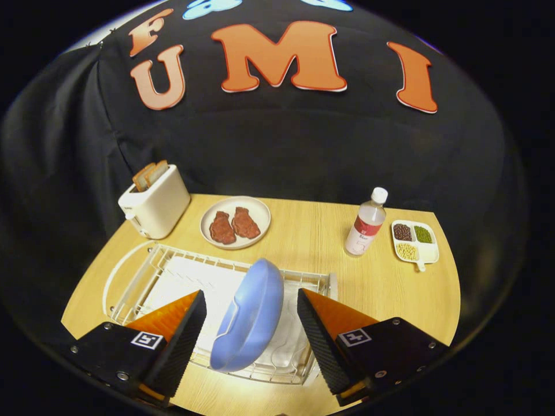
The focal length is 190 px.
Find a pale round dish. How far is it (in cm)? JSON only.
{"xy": [232, 205], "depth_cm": 57.5}
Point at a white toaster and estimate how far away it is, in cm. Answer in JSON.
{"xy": [156, 209], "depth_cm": 46.0}
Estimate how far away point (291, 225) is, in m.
0.491
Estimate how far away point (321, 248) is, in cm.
41.6
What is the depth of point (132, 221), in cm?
44.8
